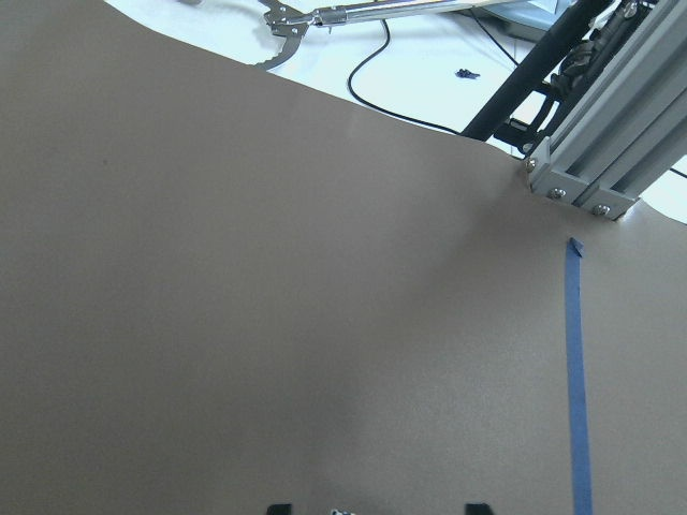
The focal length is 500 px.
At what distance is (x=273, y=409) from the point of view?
0.728 feet

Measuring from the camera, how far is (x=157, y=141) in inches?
11.29

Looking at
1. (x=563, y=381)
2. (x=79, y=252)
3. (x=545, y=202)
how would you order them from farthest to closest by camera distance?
(x=545, y=202) > (x=563, y=381) > (x=79, y=252)

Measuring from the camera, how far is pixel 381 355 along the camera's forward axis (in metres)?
0.249

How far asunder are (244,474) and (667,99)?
11.16 inches

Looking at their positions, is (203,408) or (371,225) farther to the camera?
(371,225)

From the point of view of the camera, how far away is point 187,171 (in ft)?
0.919

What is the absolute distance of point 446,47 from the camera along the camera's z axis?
608 mm

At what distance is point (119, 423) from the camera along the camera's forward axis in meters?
0.204

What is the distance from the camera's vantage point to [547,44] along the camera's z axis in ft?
1.286

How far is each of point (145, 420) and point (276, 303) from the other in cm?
7.9

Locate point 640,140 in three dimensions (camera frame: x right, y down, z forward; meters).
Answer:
(0.173, -0.071, 0.291)

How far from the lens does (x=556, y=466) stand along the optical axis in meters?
0.240

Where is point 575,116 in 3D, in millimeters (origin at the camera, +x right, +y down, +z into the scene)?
(143, -89, 308)

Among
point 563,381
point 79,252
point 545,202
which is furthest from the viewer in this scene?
point 545,202

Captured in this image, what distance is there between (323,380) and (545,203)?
20.2cm

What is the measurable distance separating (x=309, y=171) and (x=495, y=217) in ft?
0.400

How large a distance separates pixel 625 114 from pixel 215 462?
0.917 feet

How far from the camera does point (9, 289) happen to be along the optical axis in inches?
8.73

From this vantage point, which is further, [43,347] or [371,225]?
[371,225]

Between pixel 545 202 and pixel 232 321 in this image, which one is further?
pixel 545 202

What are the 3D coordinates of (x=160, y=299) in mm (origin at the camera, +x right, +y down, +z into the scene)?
(-87, 19, 236)

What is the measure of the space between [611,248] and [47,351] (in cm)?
32.8
